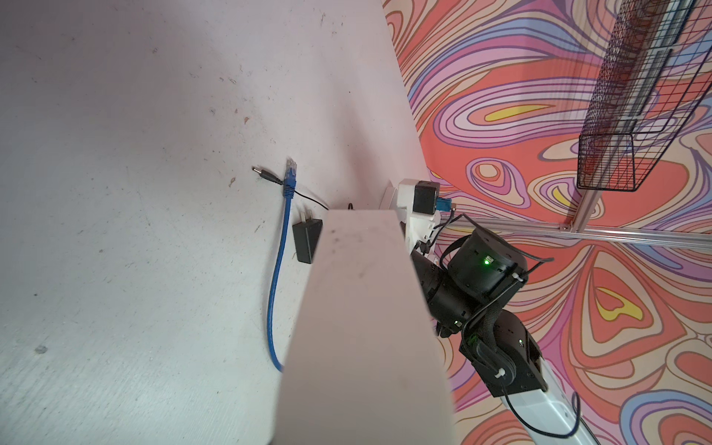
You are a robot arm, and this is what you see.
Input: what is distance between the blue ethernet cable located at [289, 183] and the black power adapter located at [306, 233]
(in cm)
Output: 6.4
